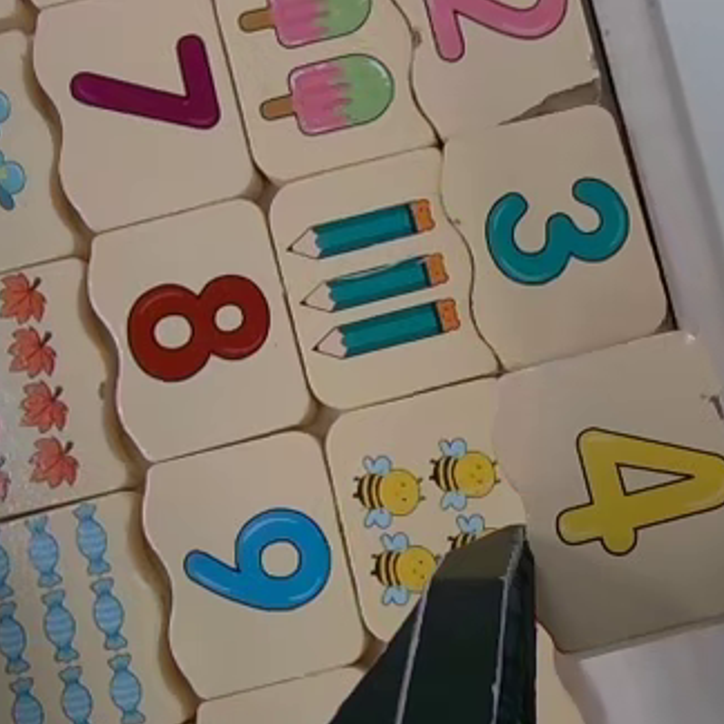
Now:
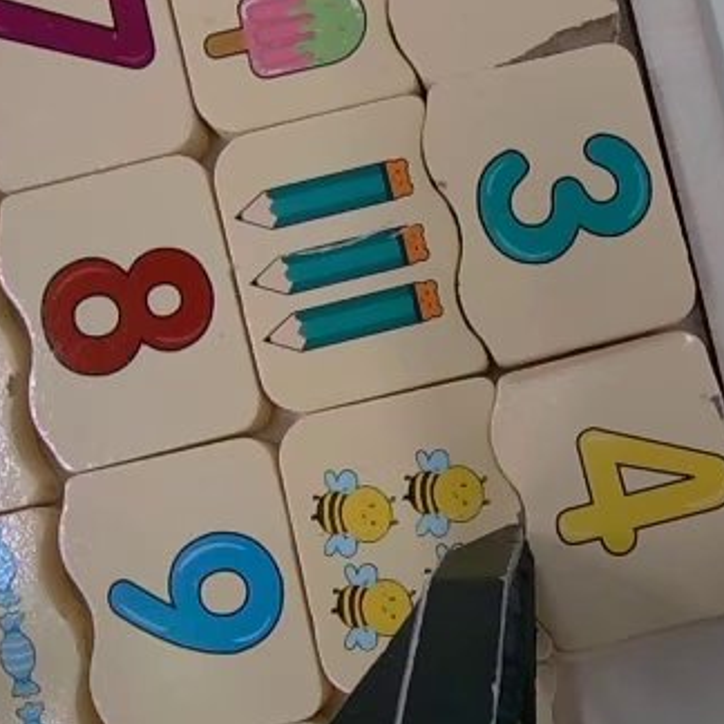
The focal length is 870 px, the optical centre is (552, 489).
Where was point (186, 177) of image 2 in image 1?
[246, 217]
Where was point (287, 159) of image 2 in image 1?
[328, 201]
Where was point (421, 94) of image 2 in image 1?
[438, 147]
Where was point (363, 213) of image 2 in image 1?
[392, 244]
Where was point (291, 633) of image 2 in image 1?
[337, 592]
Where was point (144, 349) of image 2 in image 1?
[212, 359]
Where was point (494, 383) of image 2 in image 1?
[502, 382]
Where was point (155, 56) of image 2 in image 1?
[220, 119]
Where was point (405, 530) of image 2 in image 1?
[431, 505]
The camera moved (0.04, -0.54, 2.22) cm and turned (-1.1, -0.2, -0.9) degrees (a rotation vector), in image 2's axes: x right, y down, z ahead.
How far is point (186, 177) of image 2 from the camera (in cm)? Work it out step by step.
Match in image 1: (246, 217)
Lens distortion: small
Corrected for the turn = (246, 217) rotated by (1.1, 0.2, 0.9) degrees = (252, 194)
Parallax in x = 252 - 186 = 66 px
Pixels from centre = 252 - 552 = -300 px
Depth = (focal length × move right - pixels from centre × move ahead) / parallax = (870 × 0.04 - (-300) × 2.22) / 66 = (34.8 - (-666)) / 66 = 700.8 / 66 = 10.6 cm
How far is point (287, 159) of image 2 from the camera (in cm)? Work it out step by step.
Match in image 1: (328, 201)
Lens distortion: small
Corrected for the turn = (328, 201) rotated by (1.1, 0.2, 0.9) degrees = (334, 179)
Parallax in x = 334 - 287 = 47 px
Pixels from centre = 334 - 552 = -218 px
Depth = (focal length × move right - pixels from centre × move ahead) / parallax = (870 × 0.04 - (-218) × 2.22) / 47 = (34.8 - (-483.96)) / 47 = 518.76 / 47 = 11.0 cm
